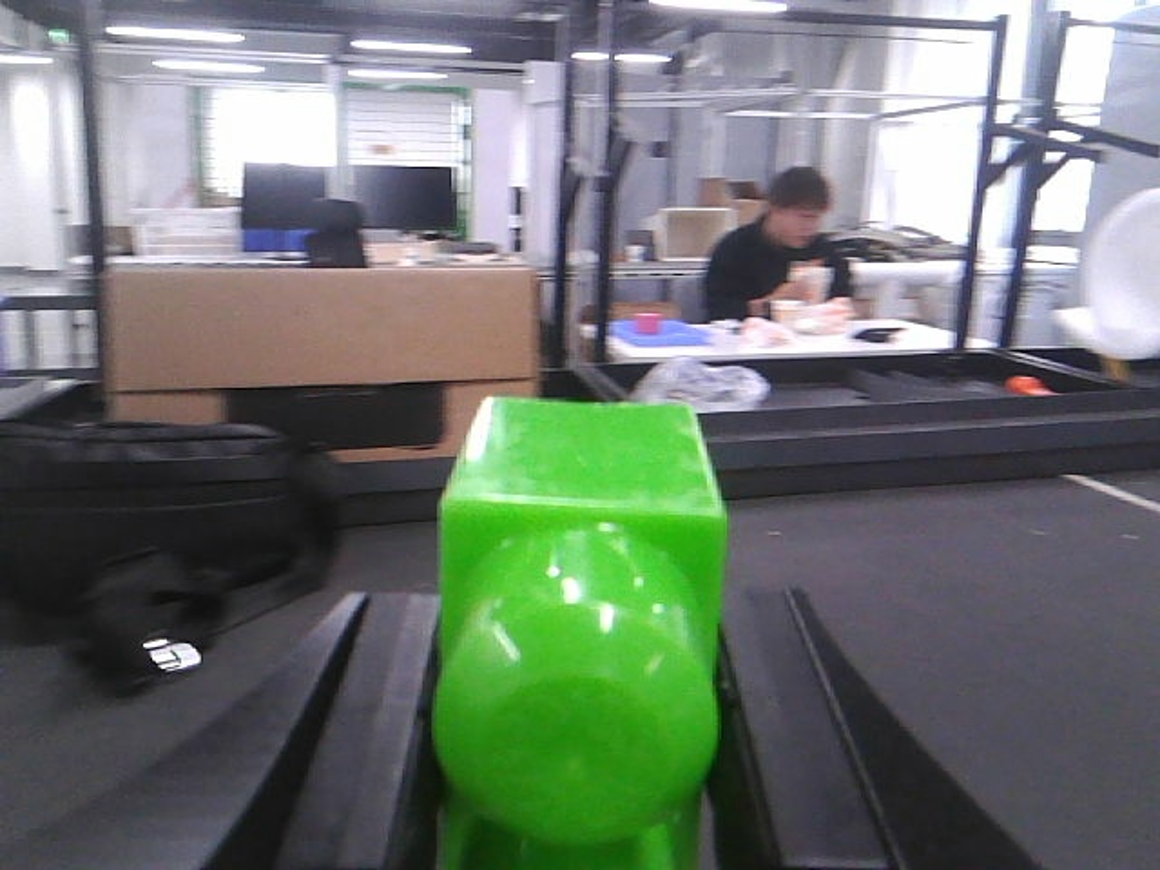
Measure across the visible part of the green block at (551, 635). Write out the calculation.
True size ≈ 3.0 cm
Opposite edges: (439, 632), (718, 640)
Size in the image = sqrt((718 - 439)^2 + (640 - 632)^2) = 279 px
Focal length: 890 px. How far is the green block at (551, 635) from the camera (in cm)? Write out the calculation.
Depth = focal length * true size / size in the image = 890 * 3.0 / 279 = 9.6 cm
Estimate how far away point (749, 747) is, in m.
0.085
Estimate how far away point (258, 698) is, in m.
0.090
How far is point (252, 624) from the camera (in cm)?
76.1
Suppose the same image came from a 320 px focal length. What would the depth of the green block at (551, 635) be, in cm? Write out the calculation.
Depth = focal length * true size / size in the image = 320 * 3.0 / 279 = 3.4 cm
